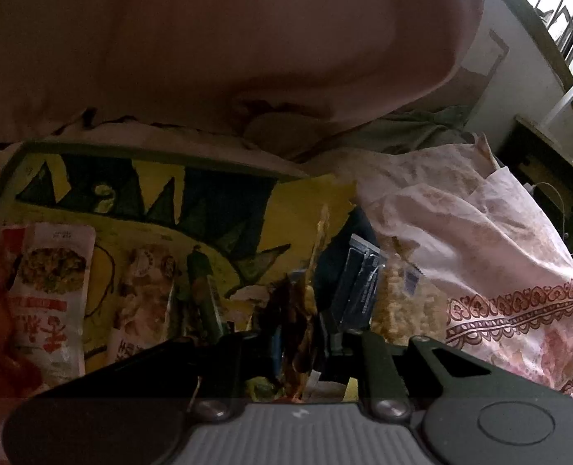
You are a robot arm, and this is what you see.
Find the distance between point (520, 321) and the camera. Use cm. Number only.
29

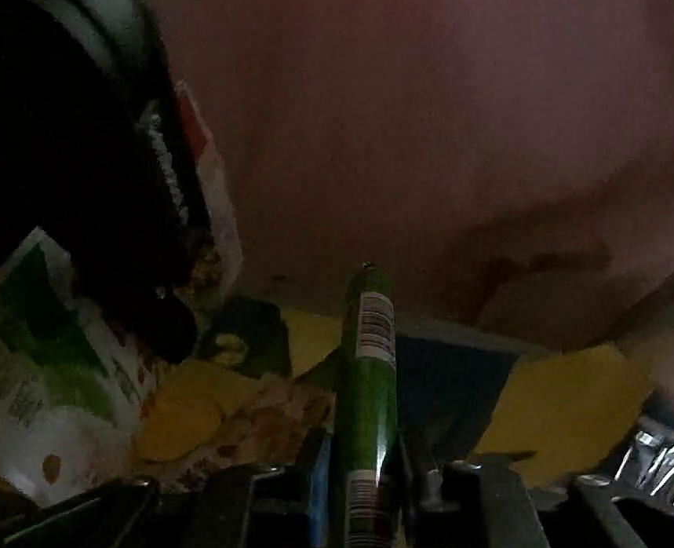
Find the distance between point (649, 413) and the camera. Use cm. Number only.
27

